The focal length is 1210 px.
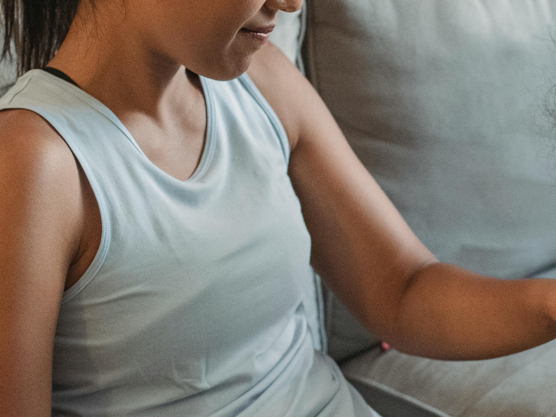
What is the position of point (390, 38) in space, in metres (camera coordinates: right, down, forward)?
(0.14, -0.21, 1.48)

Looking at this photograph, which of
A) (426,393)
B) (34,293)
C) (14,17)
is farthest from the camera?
(426,393)

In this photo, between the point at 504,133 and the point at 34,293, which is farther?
the point at 504,133

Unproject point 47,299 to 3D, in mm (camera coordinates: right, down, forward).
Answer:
(-182, 73, 1001)

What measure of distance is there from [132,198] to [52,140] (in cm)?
8

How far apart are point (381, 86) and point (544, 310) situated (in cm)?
43

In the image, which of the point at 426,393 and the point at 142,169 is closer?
the point at 142,169

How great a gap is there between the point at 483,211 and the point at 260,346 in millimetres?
505

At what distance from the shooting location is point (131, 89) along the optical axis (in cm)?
112

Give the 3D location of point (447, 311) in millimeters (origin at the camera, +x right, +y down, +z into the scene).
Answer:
(177, 108, 1264)

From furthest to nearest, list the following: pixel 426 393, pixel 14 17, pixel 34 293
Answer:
pixel 426 393 → pixel 14 17 → pixel 34 293

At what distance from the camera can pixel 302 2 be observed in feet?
3.63

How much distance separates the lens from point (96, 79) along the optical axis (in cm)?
110

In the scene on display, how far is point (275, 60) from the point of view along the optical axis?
1.31 metres

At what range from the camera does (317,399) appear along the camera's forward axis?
1.21m

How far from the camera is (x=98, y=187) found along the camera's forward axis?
1043mm

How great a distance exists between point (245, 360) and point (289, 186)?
0.19m

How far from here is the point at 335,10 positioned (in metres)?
1.47

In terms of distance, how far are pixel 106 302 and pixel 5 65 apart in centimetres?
34

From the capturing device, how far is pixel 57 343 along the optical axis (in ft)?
3.49

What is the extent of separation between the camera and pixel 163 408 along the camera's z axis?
112 cm

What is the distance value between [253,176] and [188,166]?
71mm
